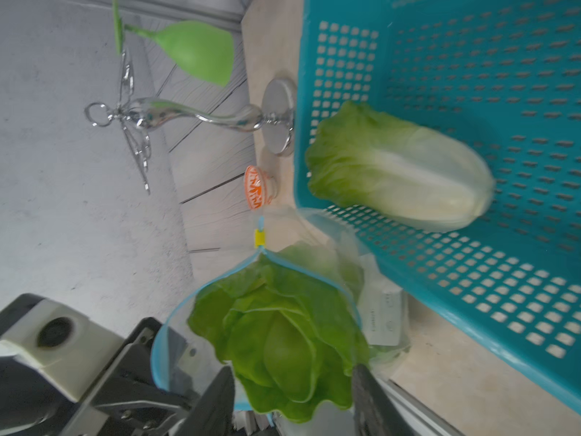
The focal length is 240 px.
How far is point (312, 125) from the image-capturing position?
320 millimetres

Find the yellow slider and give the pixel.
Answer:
(259, 238)

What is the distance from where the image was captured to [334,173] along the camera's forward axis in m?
0.267

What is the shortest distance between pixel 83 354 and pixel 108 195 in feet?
1.668

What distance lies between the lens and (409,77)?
0.289m

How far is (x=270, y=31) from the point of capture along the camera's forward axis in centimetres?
53.6

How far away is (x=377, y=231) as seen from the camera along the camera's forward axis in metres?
0.268

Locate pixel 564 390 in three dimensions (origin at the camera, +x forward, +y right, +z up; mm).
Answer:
(132, 158, -92)

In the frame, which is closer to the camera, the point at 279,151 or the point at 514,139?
the point at 514,139

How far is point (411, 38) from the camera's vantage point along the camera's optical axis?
0.282 meters

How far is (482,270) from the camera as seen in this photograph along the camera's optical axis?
206 millimetres

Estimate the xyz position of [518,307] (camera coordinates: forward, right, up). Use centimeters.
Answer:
(17.5, 16.9, -6.2)

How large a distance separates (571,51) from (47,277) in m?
0.860

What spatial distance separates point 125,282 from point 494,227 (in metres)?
0.741

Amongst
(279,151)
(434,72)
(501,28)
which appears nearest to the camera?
(501,28)

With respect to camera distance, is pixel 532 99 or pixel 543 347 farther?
pixel 532 99

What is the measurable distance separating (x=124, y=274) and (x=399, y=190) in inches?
26.29

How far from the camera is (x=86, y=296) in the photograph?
0.580m
